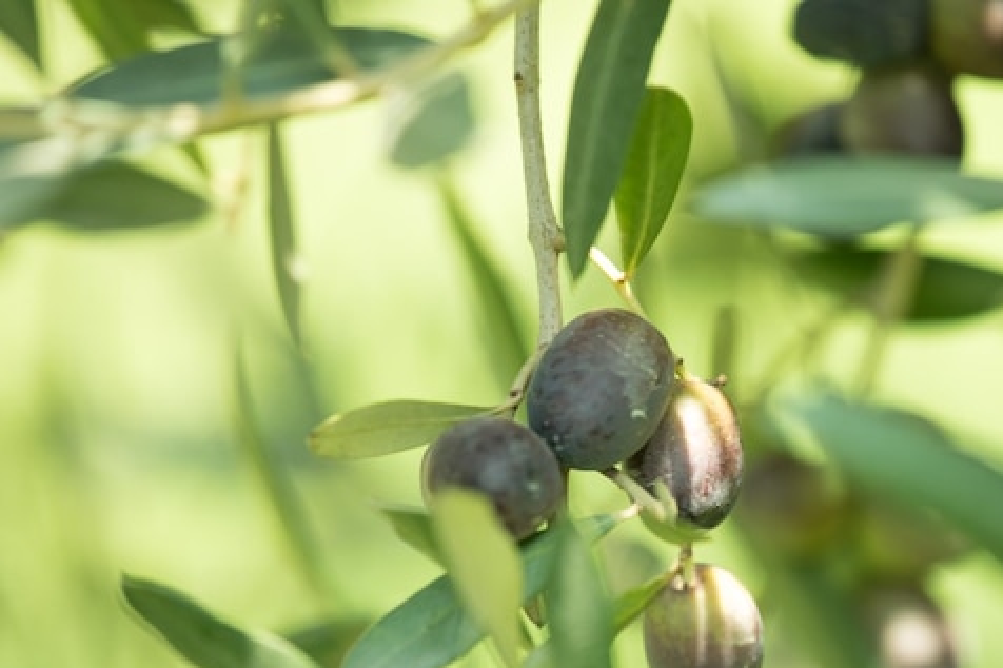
- what's the real distance the ripening olive at x=601, y=388 to the olive cluster at x=654, y=456
Tell me briefly.
- Somewhere around 18 mm.
- I want to know how far the olive cluster at x=654, y=456 is from the camera. Tell me briefly.
- Approximately 388 mm.
- How much distance separates the camera from the ripening olive at x=601, y=388? Answer in a sentence.
- That's 372 mm.
